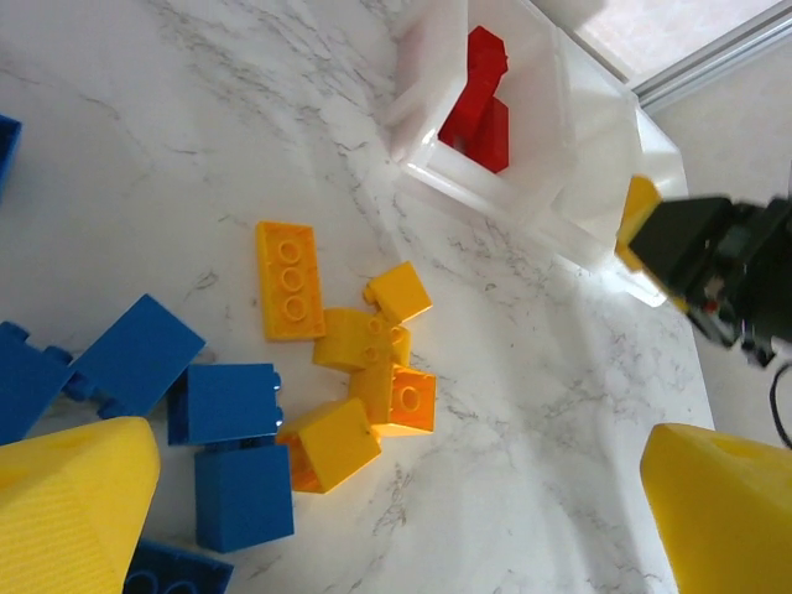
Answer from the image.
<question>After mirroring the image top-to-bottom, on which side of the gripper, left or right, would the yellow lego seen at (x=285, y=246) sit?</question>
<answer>left</answer>
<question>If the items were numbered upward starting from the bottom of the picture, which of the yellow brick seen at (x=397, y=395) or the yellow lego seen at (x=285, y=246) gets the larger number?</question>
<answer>the yellow lego</answer>
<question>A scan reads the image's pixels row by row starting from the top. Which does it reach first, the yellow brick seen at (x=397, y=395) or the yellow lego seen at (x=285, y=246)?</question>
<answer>the yellow lego</answer>
